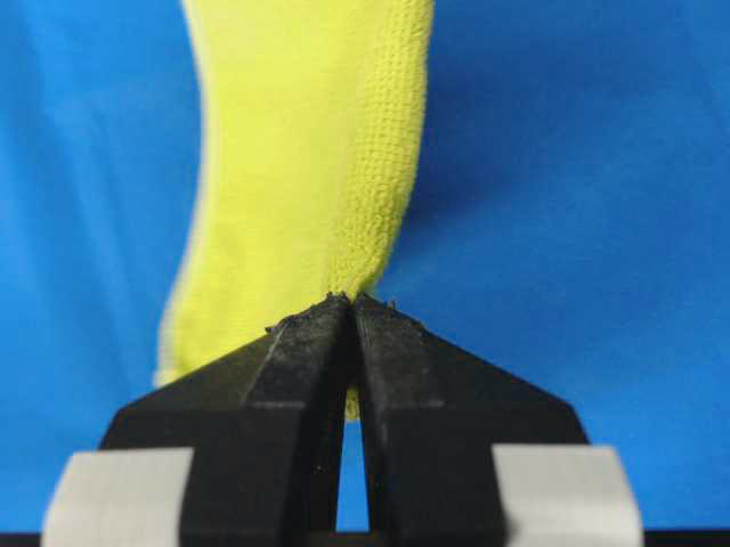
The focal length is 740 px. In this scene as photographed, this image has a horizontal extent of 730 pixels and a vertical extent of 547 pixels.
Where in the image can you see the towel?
(297, 171)

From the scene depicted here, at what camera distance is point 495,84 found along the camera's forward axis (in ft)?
1.04

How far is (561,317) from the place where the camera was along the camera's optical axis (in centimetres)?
30.1

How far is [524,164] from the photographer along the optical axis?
1.020ft

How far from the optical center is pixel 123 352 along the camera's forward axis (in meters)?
0.32

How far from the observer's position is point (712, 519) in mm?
286

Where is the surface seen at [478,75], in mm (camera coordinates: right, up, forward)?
(51, 90, 319)

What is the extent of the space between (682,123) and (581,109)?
0.04 m

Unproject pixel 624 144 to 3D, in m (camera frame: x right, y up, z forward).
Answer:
(0.110, 0.058, 0.308)

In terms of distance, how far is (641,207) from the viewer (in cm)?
30.4

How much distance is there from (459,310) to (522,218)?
47 millimetres

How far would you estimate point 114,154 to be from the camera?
1.070 ft

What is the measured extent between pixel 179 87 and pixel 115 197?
0.06m

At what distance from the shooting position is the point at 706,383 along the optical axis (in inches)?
11.52

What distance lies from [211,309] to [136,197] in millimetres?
66
